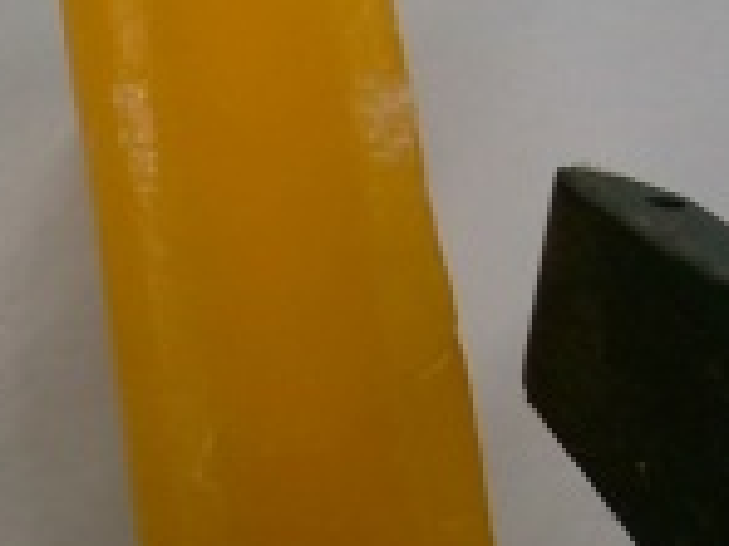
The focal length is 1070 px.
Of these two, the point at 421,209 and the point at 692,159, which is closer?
the point at 421,209

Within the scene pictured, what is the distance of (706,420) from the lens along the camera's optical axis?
89mm

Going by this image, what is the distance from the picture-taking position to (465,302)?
0.530ft

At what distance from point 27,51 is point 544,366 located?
9.0 cm

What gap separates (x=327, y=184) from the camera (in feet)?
0.291

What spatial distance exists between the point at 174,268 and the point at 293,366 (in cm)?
1.2

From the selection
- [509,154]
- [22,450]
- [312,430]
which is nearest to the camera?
[312,430]

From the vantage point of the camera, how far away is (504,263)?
164 millimetres

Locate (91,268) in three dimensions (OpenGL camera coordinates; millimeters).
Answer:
(-40, 1, -151)

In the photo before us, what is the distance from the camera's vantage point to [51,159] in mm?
152

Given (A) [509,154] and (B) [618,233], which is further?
(A) [509,154]

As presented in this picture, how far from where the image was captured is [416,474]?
0.087 metres

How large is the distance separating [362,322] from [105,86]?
0.029m

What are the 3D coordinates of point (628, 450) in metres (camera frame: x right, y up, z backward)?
(0.022, -0.015, -0.099)

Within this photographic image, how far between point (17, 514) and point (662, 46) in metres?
0.118

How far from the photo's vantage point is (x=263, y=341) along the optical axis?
0.284 feet

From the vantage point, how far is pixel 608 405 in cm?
10.2
